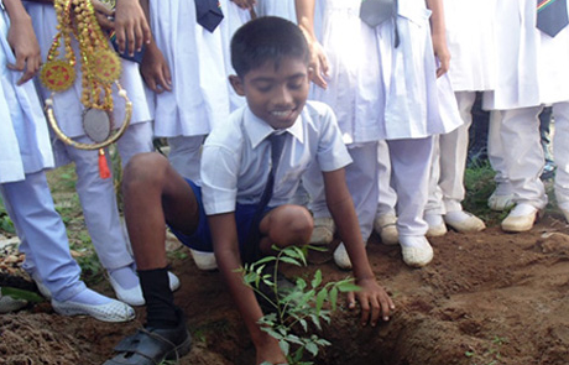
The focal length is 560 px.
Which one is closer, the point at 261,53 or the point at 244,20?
the point at 261,53

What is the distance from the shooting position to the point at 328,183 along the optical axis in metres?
2.33

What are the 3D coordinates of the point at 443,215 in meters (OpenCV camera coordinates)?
(0.91, 0.19, 3.24)

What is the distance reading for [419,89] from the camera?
106 inches

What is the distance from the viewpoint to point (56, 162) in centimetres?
260

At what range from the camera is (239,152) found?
7.22ft

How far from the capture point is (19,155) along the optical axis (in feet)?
7.20

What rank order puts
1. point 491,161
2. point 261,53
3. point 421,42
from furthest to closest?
point 491,161 → point 421,42 → point 261,53

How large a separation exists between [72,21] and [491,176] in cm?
291

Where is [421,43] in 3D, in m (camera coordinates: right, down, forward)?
(0.64, -0.65, 2.70)

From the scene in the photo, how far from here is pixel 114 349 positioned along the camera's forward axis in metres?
2.09

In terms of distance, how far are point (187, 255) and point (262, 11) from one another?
1.39 metres

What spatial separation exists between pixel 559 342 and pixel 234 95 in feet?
5.98

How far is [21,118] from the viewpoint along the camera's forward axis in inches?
90.1

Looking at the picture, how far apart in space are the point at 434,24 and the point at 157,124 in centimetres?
142

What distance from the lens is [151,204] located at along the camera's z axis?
2.10 m

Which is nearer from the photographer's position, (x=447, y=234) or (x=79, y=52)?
(x=79, y=52)

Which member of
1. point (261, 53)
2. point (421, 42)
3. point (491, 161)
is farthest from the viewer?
point (491, 161)

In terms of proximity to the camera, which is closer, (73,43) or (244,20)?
(73,43)

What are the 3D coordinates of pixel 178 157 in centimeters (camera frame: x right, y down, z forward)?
(-55, -13, 290)

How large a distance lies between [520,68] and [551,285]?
3.84 ft

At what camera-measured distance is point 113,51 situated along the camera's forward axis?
2.48m

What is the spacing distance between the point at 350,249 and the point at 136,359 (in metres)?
0.96
